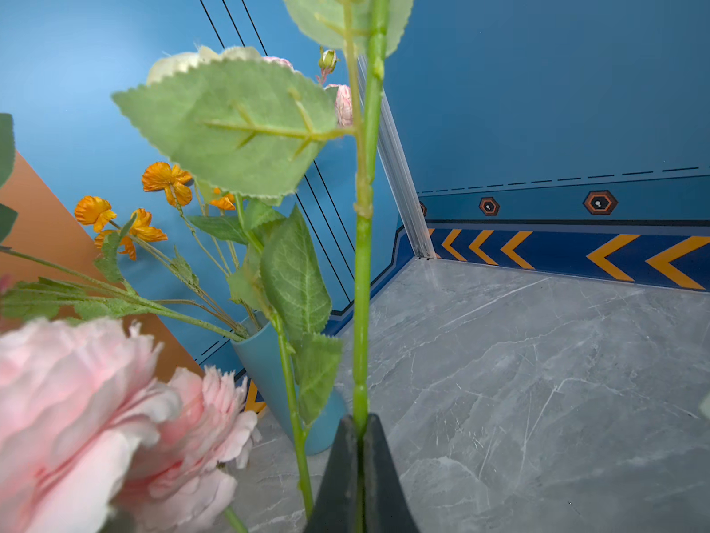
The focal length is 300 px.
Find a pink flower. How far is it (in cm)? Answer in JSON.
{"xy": [56, 400], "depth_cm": 6.9}
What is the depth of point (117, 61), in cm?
43.2
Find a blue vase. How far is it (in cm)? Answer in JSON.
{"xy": [257, 350], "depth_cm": 38.7}
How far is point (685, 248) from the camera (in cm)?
45.9
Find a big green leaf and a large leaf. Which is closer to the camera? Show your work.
Big green leaf: at (295, 289), depth ≈ 13.6 cm
Large leaf: at (239, 119), depth ≈ 7.7 cm
Comparison: 7.7 < 13.6
Answer: large leaf
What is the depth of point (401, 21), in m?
0.081
